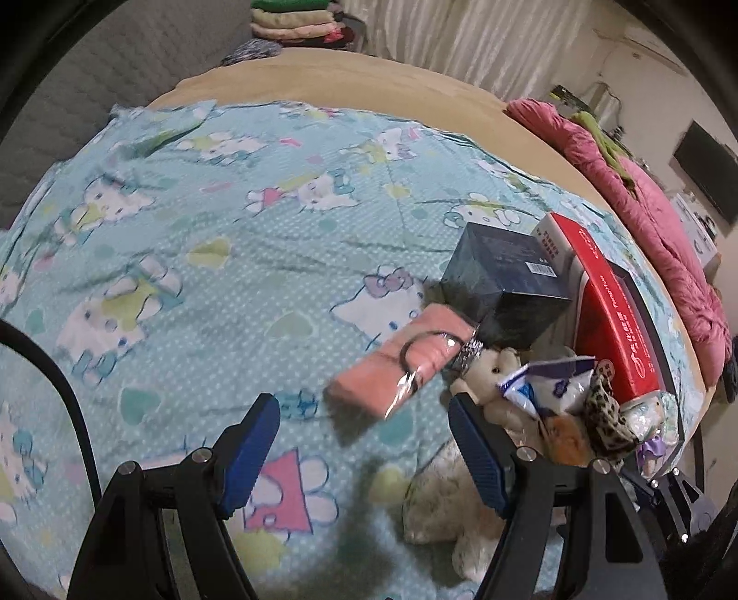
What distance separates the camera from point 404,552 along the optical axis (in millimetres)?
120

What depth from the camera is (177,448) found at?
11.8cm

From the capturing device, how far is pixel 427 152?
0.38m

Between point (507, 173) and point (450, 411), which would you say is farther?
point (507, 173)

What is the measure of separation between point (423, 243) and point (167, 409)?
0.811 ft

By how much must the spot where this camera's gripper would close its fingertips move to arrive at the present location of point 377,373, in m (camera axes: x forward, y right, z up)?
(0.015, 0.006, 0.008)

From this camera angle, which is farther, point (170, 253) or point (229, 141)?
point (229, 141)

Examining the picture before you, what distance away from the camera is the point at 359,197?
10.70 inches

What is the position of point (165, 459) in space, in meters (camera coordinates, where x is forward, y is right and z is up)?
(0.113, -0.110, -0.074)

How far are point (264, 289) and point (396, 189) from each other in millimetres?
198

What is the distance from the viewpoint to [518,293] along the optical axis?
0.16 meters

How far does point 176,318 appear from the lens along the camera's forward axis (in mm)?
161

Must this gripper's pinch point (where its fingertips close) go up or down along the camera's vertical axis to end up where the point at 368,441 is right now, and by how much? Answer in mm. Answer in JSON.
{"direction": "down", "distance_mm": 33}

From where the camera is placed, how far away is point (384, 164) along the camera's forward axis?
323 mm

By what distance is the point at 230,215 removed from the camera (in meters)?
0.22

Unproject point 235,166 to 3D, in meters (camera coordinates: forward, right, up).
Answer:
(0.259, -0.147, 0.175)

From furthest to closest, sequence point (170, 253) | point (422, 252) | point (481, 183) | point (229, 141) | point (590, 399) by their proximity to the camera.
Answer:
point (481, 183), point (229, 141), point (422, 252), point (170, 253), point (590, 399)

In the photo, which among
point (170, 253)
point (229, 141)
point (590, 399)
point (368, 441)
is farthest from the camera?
point (229, 141)

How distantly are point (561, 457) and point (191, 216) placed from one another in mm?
323

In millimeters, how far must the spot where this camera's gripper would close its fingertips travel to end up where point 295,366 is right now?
55

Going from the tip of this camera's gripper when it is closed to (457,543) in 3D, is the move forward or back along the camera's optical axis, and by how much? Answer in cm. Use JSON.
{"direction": "back", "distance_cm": 2.2}

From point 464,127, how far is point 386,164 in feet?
1.19

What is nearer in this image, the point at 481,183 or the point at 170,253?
the point at 170,253

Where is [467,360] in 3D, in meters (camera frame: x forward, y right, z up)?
(0.174, 0.065, -0.024)

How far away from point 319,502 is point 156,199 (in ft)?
0.99

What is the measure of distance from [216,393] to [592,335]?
0.25 meters

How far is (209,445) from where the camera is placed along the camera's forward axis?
125mm
